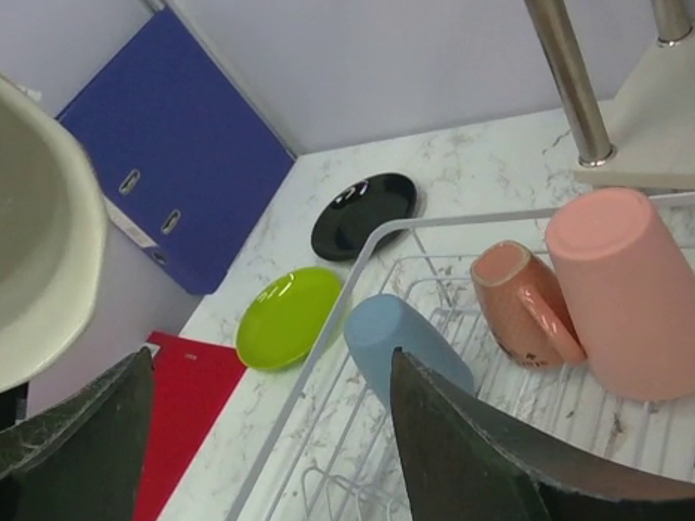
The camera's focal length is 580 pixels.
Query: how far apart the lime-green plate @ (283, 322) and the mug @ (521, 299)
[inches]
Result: Roughly 13.6in in a straight line.
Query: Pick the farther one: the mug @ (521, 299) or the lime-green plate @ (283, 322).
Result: The more distant is the lime-green plate.
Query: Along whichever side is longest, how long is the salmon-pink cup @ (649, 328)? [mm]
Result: Around 147mm, longest side.
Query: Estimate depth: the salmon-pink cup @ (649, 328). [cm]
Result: Roughly 34.8cm.
